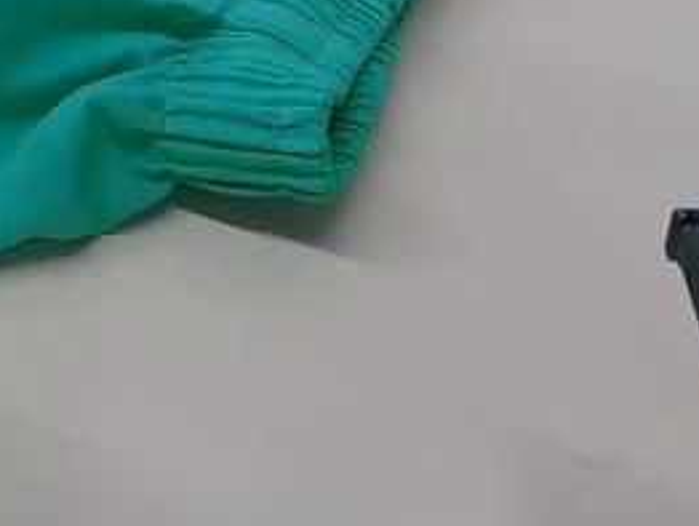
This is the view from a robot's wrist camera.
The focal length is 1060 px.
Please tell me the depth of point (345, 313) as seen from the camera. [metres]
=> 0.154 m
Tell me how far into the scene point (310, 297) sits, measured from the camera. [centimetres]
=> 15.5 cm
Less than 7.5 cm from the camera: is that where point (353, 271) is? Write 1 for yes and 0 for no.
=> 0
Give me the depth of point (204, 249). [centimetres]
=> 15.7 cm
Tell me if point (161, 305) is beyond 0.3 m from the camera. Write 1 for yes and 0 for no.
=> 0
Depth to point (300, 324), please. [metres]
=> 0.151 m
